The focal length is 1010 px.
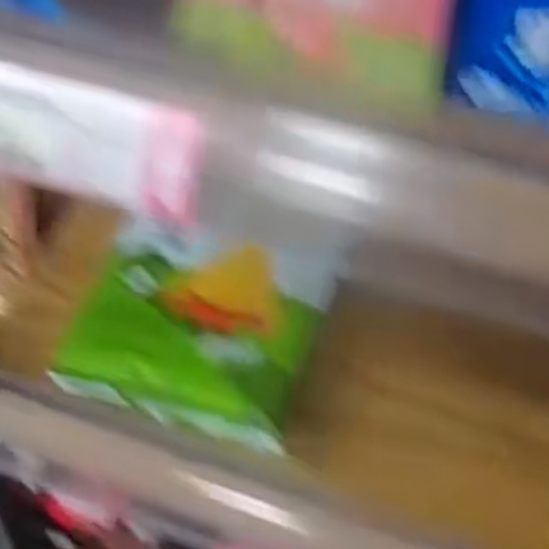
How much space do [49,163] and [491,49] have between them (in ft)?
0.494

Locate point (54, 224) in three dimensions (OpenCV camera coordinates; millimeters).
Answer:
(-140, -32, 637)

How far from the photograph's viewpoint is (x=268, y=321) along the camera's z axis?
0.501 m

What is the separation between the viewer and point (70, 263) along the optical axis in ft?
2.119

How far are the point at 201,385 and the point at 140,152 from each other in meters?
0.183

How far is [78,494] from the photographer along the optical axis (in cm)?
69.3

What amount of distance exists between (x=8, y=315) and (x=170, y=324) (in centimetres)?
13.8

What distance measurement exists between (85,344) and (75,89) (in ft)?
0.650

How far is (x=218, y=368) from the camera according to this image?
0.484 meters

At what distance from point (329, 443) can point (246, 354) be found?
115 millimetres

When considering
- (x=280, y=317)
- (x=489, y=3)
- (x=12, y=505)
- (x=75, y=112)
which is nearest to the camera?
(x=489, y=3)

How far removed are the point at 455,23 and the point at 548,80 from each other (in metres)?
0.031

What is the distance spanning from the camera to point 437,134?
12.04 inches

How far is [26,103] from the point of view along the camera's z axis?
13.11 inches

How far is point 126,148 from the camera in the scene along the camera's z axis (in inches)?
12.78

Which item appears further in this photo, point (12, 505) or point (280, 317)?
point (12, 505)

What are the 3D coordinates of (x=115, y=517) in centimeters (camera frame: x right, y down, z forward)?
(-10.8, 16.4, 69.2)

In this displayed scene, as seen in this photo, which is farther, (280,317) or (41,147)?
(280,317)

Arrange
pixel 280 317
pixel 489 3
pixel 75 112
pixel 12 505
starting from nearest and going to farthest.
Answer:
pixel 489 3
pixel 75 112
pixel 280 317
pixel 12 505

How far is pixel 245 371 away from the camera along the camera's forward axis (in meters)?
0.489

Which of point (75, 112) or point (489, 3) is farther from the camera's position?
point (75, 112)

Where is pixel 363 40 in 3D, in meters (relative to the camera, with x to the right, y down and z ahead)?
(0.026, -0.069, 0.293)

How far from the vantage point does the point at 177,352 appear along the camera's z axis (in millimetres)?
484
